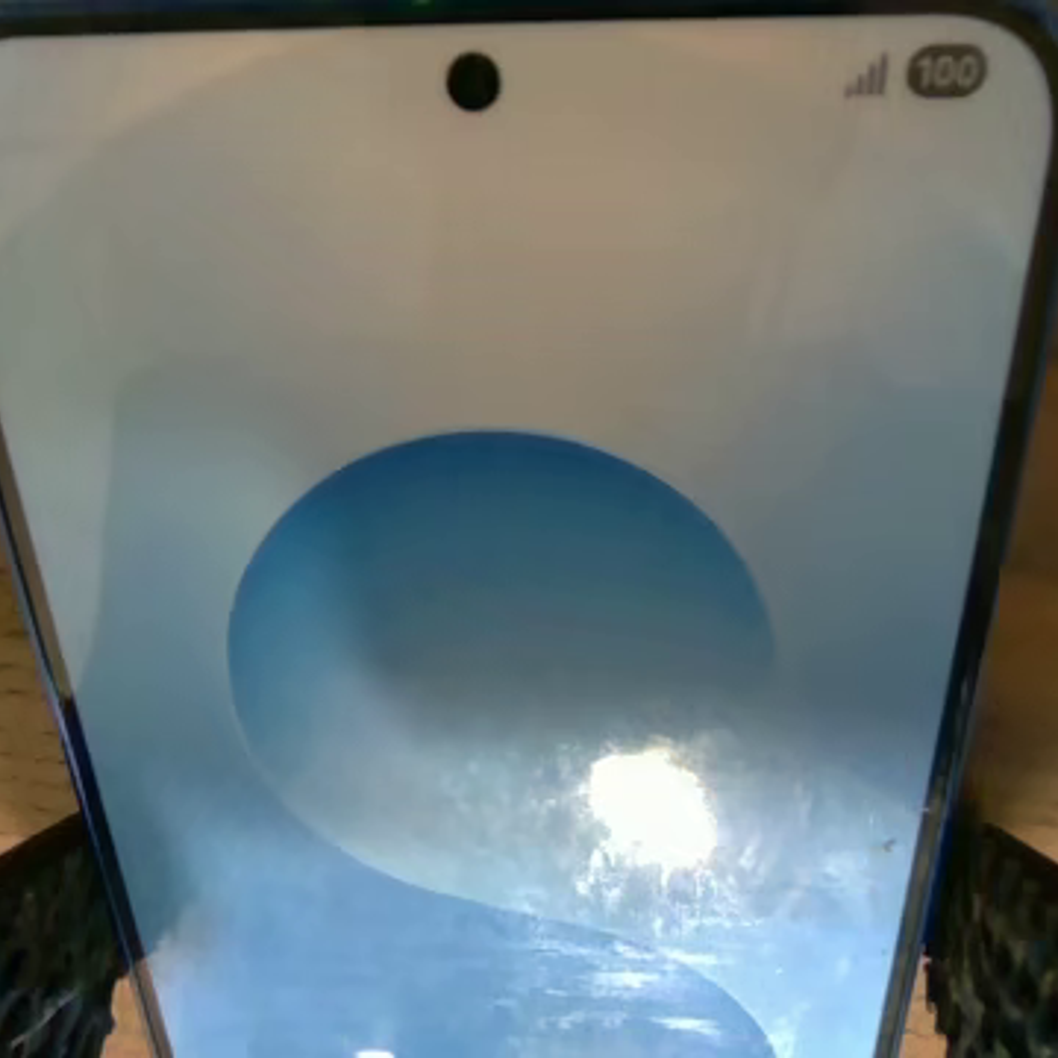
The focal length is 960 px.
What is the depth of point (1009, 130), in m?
0.060
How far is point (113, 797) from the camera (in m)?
0.086
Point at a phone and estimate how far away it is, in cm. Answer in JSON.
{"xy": [501, 312], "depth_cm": 6.6}
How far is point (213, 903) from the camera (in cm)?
9.0
